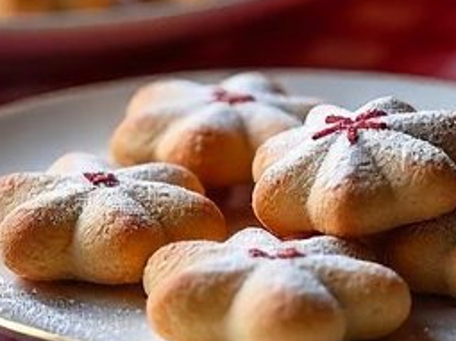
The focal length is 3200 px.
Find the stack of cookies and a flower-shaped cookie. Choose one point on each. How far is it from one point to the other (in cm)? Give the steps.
Stack of cookies: pixel (306, 218), depth ≈ 91.1 cm
Flower-shaped cookie: pixel (272, 295), depth ≈ 87.1 cm
Gap in the image plane ≈ 1.9 cm
Depth gap = 91.1 - 87.1 = 4.0 cm
Straight-line distance = √(gap in the image plane² + depth gap²) = √(1.9² + 4.0²) = 4.4 cm
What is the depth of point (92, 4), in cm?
113.2
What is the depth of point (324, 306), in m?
0.872
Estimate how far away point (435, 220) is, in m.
0.912
